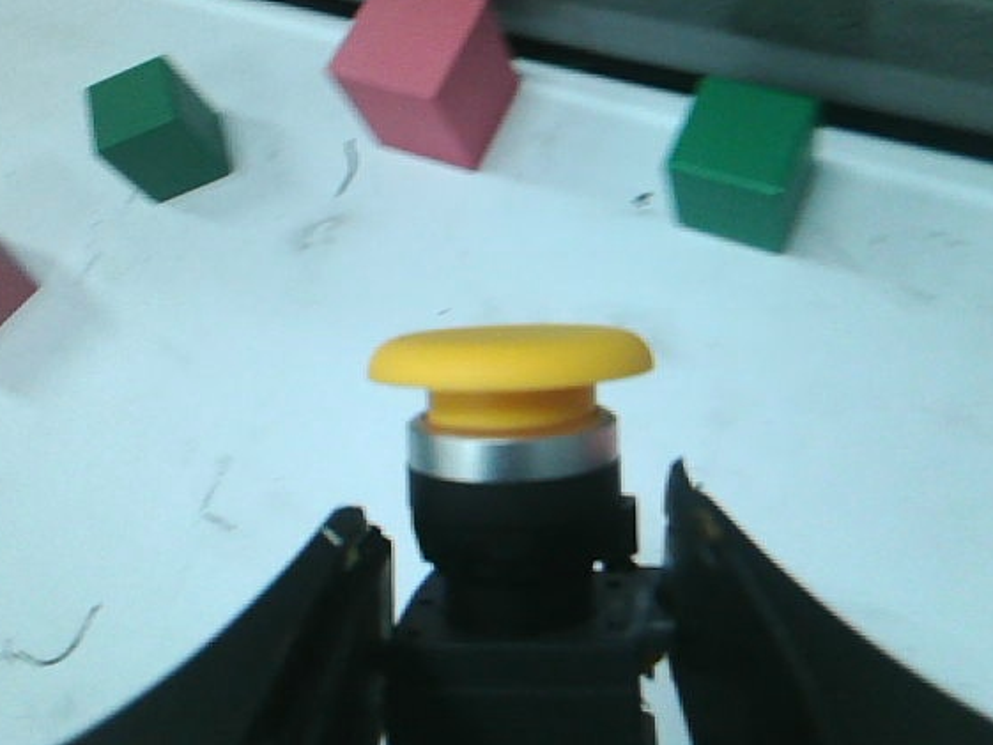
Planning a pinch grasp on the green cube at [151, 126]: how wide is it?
Something like 62 millimetres.
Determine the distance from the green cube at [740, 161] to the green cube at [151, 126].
Estimated: 278 millimetres.
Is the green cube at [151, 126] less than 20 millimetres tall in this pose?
No.
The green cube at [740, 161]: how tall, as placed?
Its top is 48 millimetres up.
